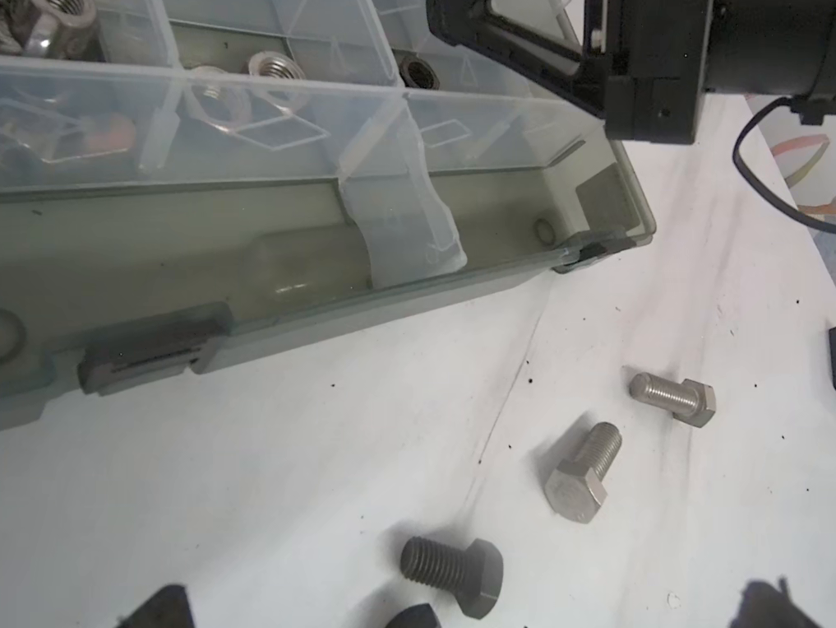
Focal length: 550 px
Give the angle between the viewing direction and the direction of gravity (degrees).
38
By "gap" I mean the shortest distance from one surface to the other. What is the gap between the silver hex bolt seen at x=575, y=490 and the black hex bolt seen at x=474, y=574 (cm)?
4.8
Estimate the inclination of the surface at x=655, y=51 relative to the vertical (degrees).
7
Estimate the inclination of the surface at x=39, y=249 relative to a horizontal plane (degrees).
2
